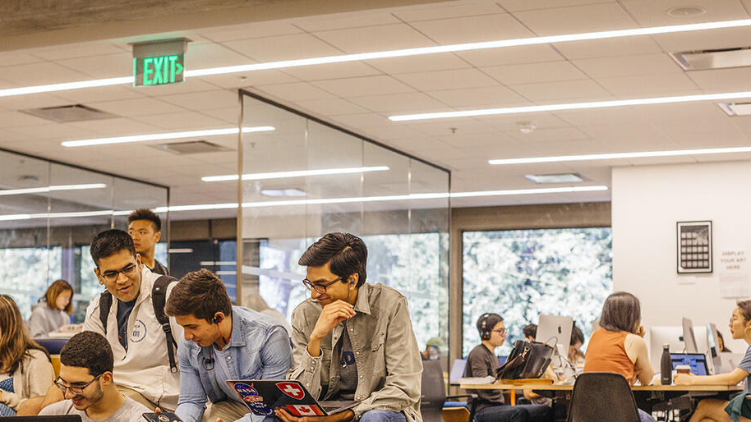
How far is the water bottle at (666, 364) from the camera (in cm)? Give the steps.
Edges: (666, 344), (666, 384)
True span: about 27.9 cm
Span in pixels = 384 - 344 = 40 px
Focal length: about 1060 px
Distance from the camera = focal length * true span / span in pixels = 1060 * 27.9 / 40 = 739.4 cm
